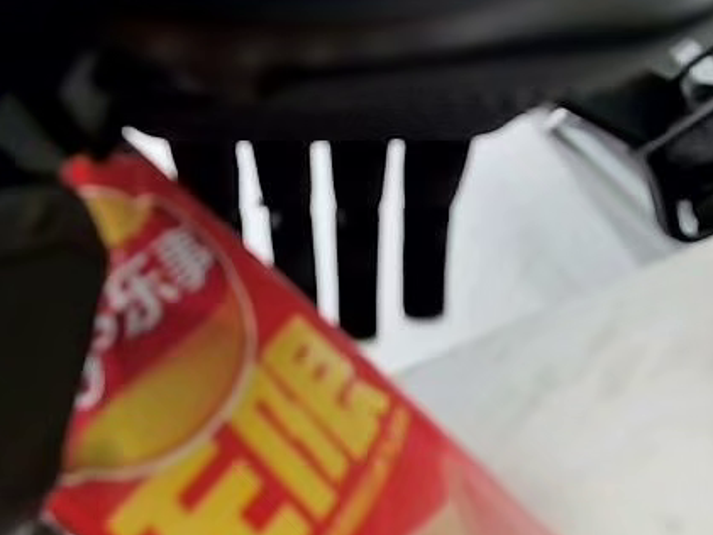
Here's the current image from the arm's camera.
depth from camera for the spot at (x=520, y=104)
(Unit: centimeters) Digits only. 6.8
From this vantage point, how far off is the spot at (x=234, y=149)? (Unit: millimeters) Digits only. 113
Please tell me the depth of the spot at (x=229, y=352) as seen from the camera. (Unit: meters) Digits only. 0.097
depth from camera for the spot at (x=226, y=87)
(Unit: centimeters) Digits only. 5.9
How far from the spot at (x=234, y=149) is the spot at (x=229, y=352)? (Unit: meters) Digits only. 0.046
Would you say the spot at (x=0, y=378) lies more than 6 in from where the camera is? no
